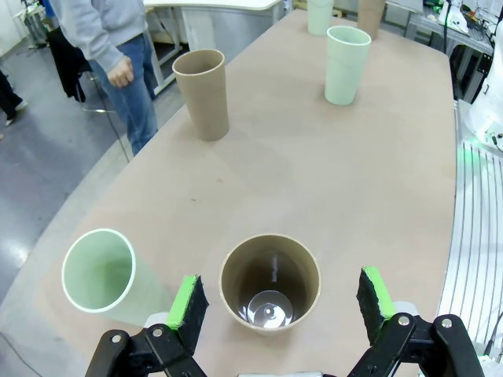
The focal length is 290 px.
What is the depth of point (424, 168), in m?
0.485
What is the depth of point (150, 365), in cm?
9.1
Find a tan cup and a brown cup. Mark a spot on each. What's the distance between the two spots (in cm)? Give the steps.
Tan cup: at (205, 98), depth ≈ 45.5 cm
Brown cup: at (367, 13), depth ≈ 70.1 cm
Offset across the image ≈ 58.5 cm
Depth offset = 70.1 − 45.5 = 24.6 cm
Distance = √(offset across the image² + depth offset²) = √(58.5² + 24.6²) = 63.5 cm
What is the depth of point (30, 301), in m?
1.212
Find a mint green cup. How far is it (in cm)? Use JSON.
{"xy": [343, 90], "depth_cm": 55.3}
